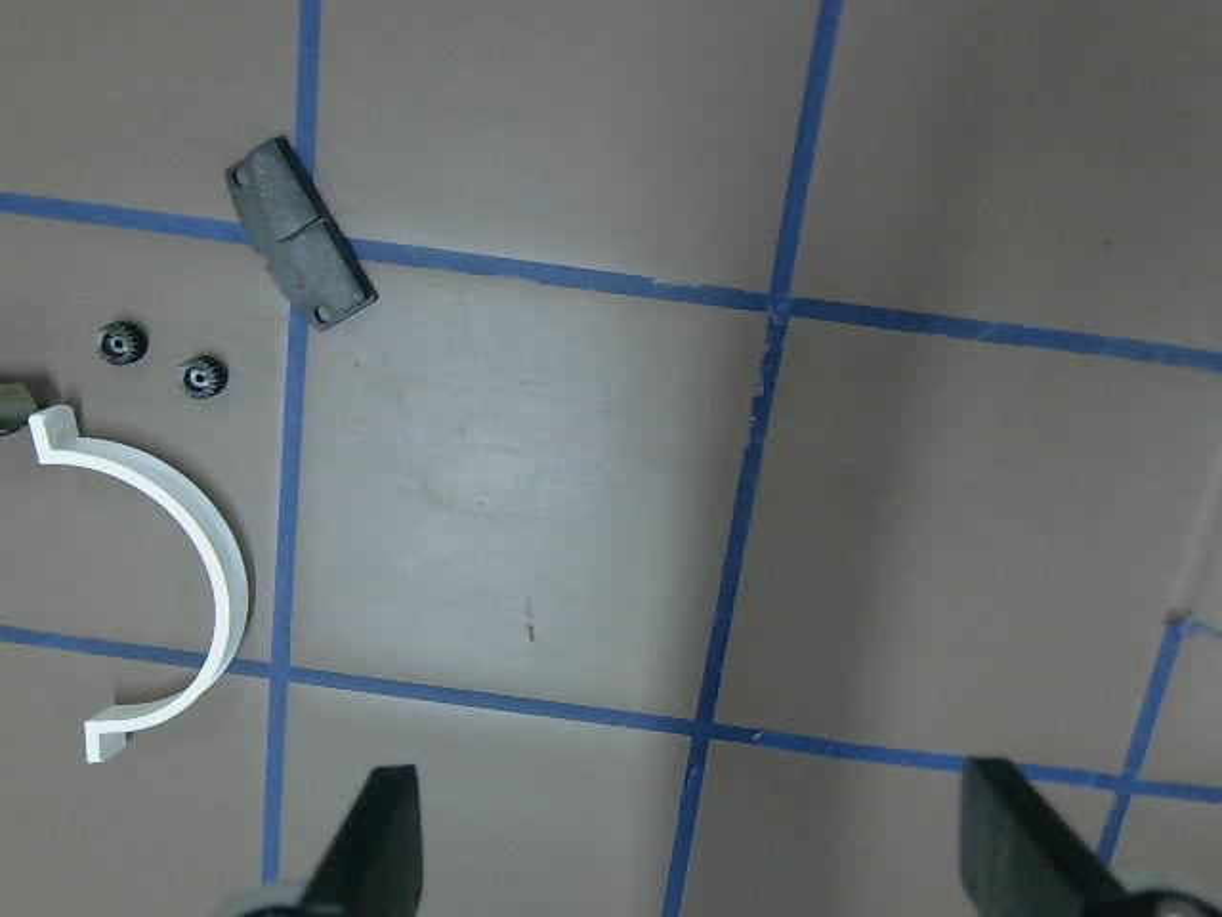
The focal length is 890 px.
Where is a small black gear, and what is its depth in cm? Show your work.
Pixel: (121, 339)
Opposite edges: (98, 342), (147, 342)
Span in the image = 147 - 98 = 49 px
Actual span ~ 2.3 cm
Depth = focal length * actual span / span in the image = 890 * 2.3 / 49 = 41.8 cm
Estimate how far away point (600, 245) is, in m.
0.44
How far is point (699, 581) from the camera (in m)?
0.48
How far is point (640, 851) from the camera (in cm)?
51.8
